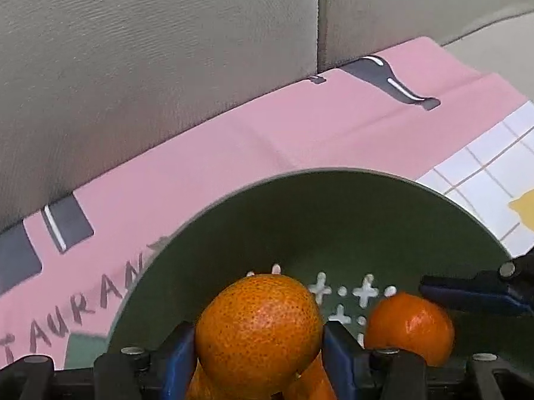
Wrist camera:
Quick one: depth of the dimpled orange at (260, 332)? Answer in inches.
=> 5.4 in.
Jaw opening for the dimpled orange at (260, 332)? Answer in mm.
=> 44 mm.
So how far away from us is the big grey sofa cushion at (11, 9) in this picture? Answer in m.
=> 0.193 m.
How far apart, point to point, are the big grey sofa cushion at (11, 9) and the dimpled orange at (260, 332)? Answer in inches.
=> 8.3 in.
